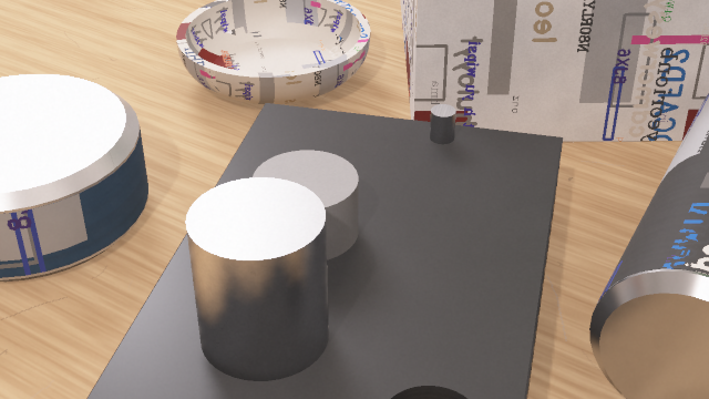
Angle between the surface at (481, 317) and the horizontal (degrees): 0
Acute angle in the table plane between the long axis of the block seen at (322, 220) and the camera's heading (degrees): 14
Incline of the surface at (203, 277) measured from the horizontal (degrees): 90
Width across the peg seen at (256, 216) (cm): 3
